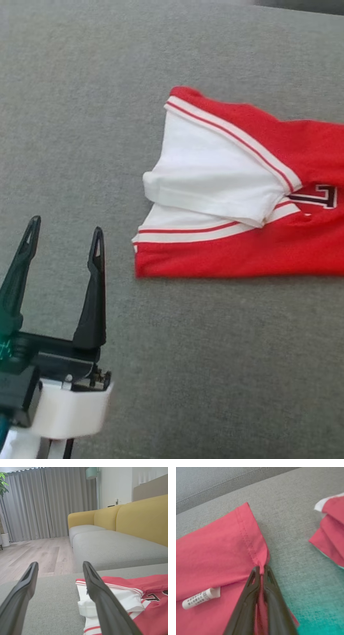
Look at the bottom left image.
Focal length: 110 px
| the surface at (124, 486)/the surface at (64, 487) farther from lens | surface at (64, 487) |
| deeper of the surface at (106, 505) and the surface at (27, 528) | surface at (27, 528) |
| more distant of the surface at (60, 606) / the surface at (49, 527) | surface at (49, 527) |
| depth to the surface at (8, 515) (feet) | 10.3 |
